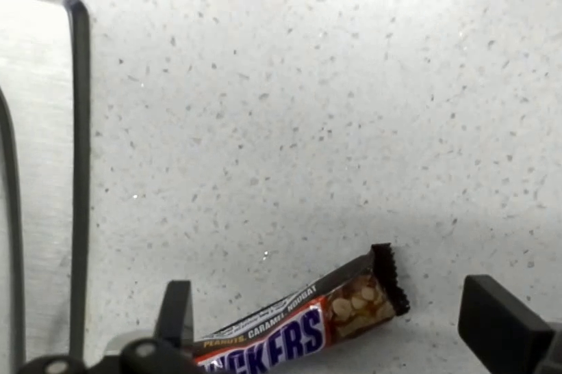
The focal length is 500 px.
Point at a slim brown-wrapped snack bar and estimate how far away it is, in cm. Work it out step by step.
Position in the image: (354, 299)
Edge pixels: (289, 296), (315, 352)
Size in the image = √((315 - 289)² + (352 - 296)²) = 62 px
Actual size ≈ 2.7 cm
Distance from the camera = focal length × actual size / size in the image = 500 × 2.7 / 62 = 21.8 cm
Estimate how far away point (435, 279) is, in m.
0.233
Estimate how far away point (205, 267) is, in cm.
23.7
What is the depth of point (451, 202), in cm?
22.3
